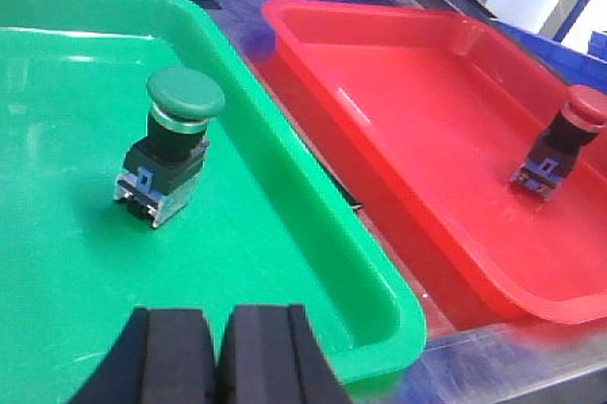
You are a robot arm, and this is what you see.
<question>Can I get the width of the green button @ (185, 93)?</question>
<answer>3.6 cm</answer>
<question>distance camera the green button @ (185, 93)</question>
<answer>30.8 cm</answer>
